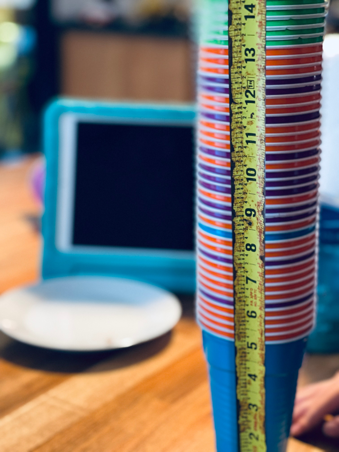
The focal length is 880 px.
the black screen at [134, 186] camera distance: 104 centimetres.
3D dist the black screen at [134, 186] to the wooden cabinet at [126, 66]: 190 centimetres.
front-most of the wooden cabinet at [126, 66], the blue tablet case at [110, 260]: The blue tablet case.
